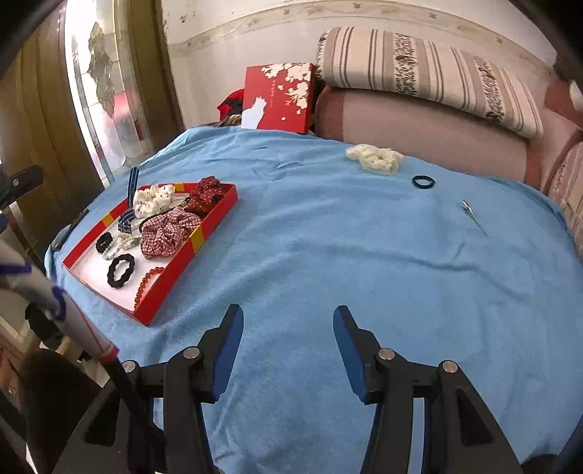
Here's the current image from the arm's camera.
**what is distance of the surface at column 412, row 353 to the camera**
166 mm

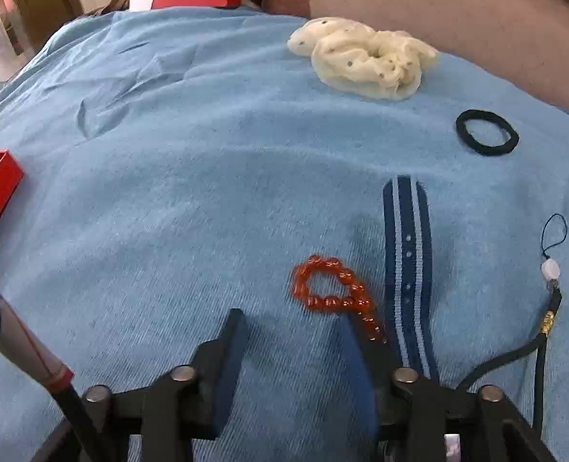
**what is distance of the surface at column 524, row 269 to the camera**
113 mm

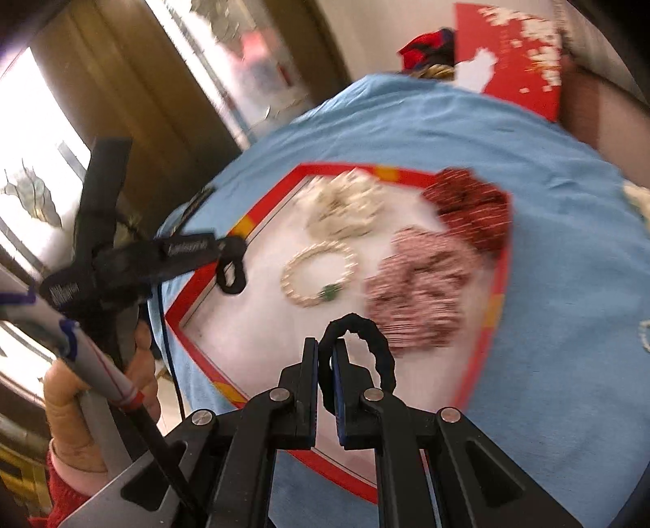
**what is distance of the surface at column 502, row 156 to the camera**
214 mm

